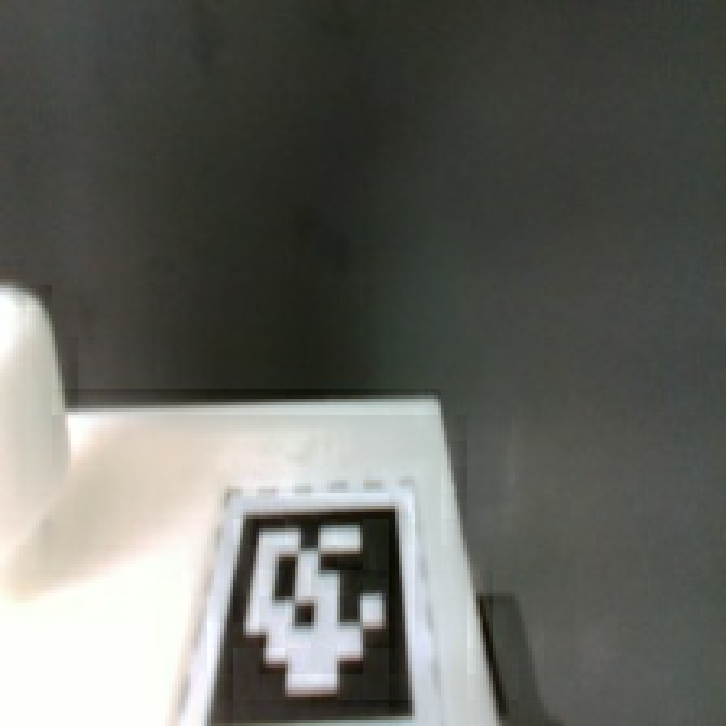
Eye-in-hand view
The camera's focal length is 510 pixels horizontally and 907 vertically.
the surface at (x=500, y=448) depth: 14.3 centimeters
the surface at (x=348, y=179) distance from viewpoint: 12.8 centimeters
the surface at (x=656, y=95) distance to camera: 12.2 centimeters
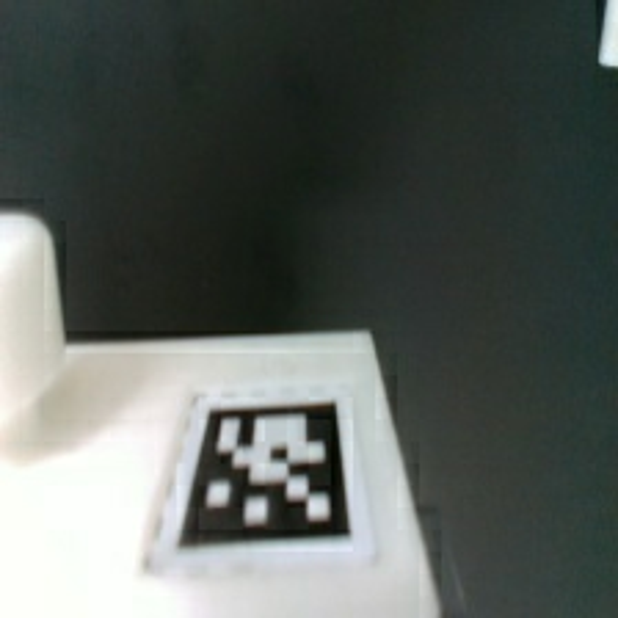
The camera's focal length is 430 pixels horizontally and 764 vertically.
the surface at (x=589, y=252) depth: 12.9 centimeters
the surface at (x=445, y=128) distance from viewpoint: 11.9 centimeters
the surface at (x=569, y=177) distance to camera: 12.5 centimeters
